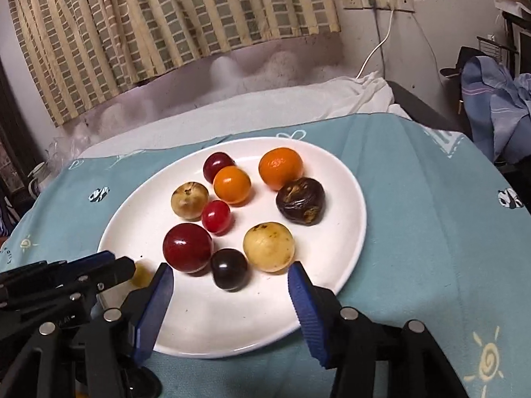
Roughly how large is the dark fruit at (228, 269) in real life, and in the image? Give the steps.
Physical size ≈ 2.8 cm
Endpoints: (212, 275), (248, 264)
Apparent size = √((248 − 212)² + (275 − 264)²) = 38 px
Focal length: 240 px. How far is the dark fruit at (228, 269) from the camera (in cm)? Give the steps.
Distance = focal length × physical size ÷ apparent size = 240 × 2.8 ÷ 38 = 17.7 cm
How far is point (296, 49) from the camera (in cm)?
79.5
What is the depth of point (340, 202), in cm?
19.6
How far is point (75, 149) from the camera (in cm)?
108.3
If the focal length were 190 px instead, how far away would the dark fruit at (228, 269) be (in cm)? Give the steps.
Distance = focal length × physical size ÷ apparent size = 190 × 2.8 ÷ 38 = 14.0 cm
